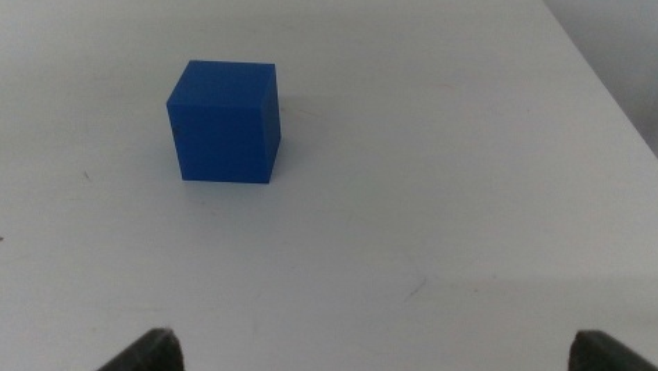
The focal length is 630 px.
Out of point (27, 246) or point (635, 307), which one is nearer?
point (635, 307)

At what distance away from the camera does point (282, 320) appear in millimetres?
287

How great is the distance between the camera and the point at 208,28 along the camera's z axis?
0.55 meters

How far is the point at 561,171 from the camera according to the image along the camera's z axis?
0.38 m

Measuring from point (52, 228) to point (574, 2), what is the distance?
1.727ft

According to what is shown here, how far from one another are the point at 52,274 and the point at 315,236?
13.3 centimetres

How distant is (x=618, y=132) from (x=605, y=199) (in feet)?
0.25

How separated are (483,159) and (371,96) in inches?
4.03

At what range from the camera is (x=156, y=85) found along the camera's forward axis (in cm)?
46.5

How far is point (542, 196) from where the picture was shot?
35.6 cm

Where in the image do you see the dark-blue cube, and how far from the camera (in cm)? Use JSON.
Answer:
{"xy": [224, 120], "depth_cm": 34.1}

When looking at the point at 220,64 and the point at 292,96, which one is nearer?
the point at 220,64

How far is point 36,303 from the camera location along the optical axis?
29.6 centimetres

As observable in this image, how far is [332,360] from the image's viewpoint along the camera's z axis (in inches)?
10.58

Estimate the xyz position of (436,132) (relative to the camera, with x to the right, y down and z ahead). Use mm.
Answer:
(71, -35, 412)

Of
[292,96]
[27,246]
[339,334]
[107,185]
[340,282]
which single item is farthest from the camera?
[292,96]

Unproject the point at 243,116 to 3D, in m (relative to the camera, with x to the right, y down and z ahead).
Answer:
(-0.046, -0.037, 0.339)

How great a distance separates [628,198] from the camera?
0.35 meters
